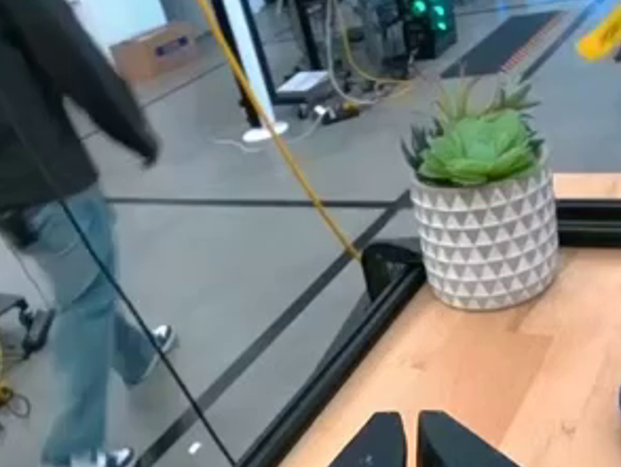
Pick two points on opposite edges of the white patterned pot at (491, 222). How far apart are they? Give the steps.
Physical size ≈ 12.4 cm
Edges: (423, 248), (557, 230)
Size in the image = sqrt((557 - 423)^2 + (248 - 230)^2) = 135 px
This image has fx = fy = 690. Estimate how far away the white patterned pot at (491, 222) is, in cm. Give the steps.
Distance from the camera = focal length * physical size / size in the image = 690 * 12.4 / 135 = 63.4 cm
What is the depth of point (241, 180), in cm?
393.5
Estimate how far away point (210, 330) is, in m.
2.637
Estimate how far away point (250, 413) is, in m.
2.140
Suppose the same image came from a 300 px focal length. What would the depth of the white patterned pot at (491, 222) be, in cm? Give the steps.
Distance from the camera = focal length * physical size / size in the image = 300 * 12.4 / 135 = 27.6 cm
